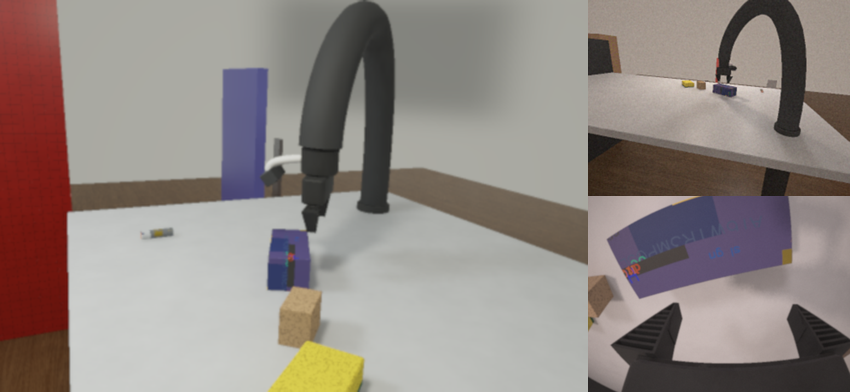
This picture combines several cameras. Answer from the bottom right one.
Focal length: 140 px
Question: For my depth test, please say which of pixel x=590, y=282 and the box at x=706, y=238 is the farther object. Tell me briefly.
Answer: Pixel x=590, y=282 is further.

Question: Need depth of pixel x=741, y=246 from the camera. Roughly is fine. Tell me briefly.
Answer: 0.10 meters.

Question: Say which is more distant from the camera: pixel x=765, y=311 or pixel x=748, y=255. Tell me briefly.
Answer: Looks like pixel x=765, y=311.

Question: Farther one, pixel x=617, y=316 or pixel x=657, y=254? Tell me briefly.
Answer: Pixel x=617, y=316, it's more distant.

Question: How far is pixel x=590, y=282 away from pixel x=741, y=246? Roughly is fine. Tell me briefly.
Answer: That's roughly 0.22 meters.

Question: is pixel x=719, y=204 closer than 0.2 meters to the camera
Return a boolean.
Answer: true

